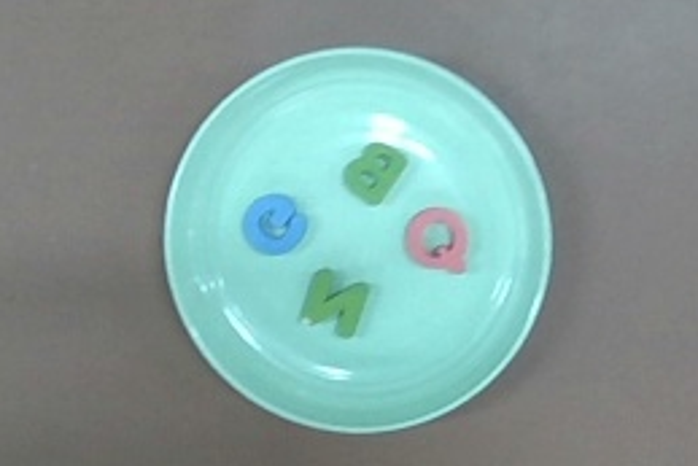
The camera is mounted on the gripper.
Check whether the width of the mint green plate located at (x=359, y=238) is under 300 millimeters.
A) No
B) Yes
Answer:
B)
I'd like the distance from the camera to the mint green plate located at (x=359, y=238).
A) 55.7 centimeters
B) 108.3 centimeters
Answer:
A)
